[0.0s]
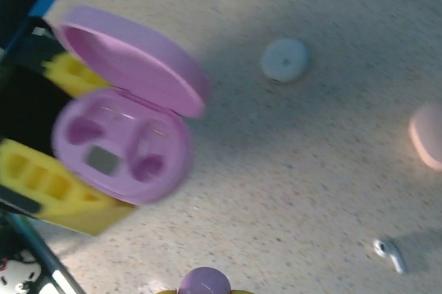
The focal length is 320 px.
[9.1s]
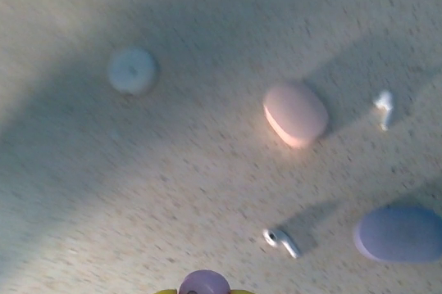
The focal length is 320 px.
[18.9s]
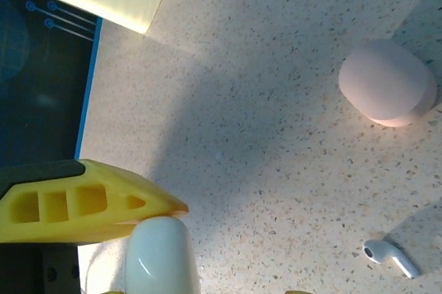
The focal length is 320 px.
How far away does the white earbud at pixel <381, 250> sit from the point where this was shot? 19.6 cm
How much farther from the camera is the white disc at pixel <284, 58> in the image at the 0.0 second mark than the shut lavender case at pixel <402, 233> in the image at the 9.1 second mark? 11.2 cm
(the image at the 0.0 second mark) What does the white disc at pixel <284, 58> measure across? 5.0 cm
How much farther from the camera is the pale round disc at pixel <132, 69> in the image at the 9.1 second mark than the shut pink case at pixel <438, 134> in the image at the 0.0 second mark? 5.6 cm
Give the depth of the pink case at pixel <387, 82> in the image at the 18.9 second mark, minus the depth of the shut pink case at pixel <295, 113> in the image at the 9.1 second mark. -7.4 cm
